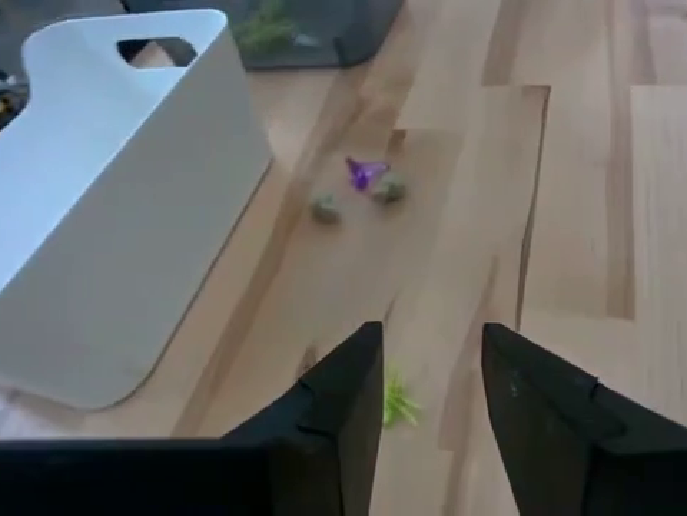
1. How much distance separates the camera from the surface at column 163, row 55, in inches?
11.6
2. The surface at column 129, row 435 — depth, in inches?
8.0
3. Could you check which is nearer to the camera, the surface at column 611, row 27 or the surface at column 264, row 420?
surface at column 264, row 420
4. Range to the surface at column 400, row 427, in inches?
6.8
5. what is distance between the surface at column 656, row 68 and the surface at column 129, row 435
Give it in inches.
13.0
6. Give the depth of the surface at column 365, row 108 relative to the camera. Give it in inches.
11.8
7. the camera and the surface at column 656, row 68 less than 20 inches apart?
Yep.
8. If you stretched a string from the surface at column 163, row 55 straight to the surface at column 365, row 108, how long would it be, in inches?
5.0
